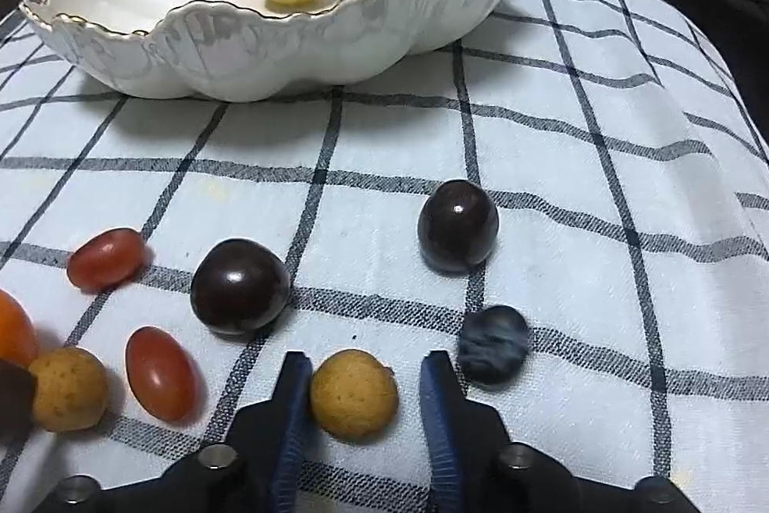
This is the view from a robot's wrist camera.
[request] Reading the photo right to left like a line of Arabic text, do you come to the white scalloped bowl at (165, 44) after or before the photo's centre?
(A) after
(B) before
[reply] A
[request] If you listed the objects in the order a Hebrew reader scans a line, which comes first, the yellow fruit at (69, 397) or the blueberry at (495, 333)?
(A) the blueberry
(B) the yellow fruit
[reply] A
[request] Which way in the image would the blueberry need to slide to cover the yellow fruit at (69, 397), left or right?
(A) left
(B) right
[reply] A
